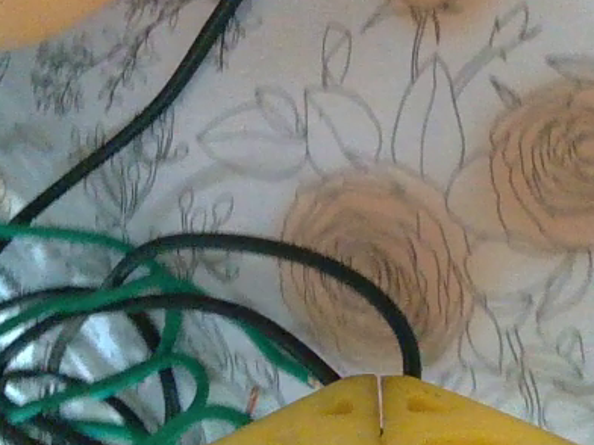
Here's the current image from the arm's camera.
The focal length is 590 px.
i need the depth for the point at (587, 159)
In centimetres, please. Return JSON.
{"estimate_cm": 8.3}
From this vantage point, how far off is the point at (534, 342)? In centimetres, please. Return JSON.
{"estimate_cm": 9.4}
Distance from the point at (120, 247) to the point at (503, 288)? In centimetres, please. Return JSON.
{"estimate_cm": 8.6}
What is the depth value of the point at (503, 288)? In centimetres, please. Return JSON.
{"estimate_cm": 9.5}
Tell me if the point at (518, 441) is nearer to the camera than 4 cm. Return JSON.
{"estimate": false}
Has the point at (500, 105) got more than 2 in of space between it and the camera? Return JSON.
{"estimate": true}
